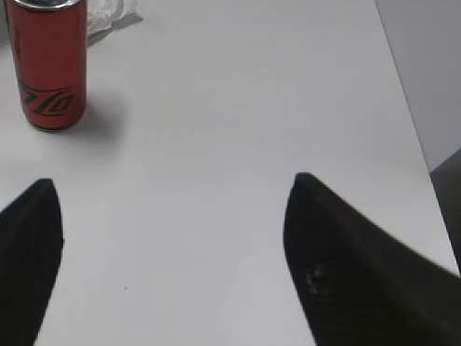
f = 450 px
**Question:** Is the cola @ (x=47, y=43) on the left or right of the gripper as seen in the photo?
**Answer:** Left

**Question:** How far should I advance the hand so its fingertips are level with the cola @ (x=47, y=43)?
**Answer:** 20.9 cm

